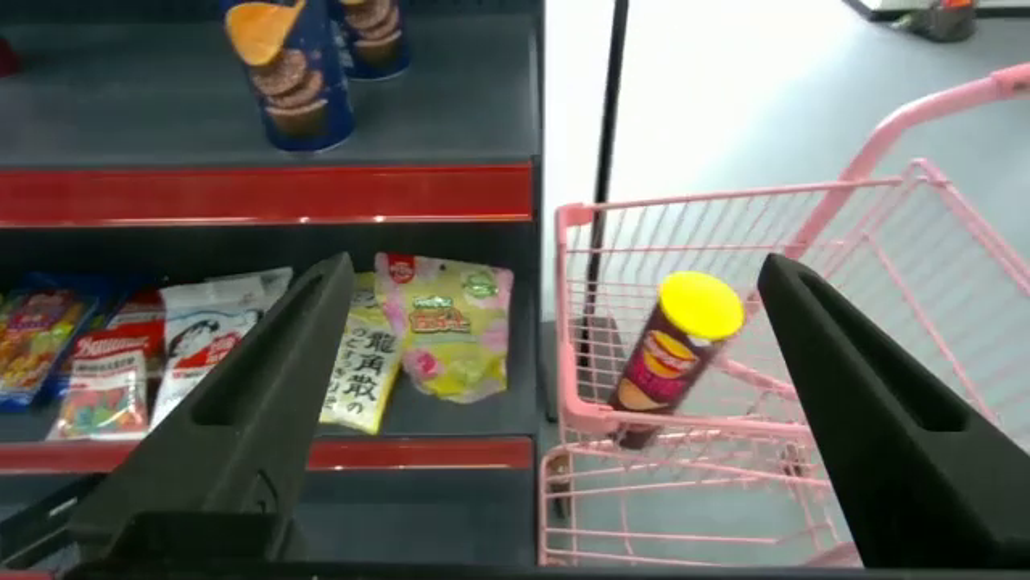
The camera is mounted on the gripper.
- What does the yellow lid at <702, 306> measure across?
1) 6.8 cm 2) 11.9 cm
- 1
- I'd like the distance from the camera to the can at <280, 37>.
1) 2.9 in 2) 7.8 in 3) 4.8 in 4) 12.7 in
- 4
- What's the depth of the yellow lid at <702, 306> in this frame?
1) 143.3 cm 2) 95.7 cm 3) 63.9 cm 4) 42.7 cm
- 4
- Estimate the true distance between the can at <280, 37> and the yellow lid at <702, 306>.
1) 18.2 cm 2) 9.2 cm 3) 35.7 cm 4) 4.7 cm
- 3
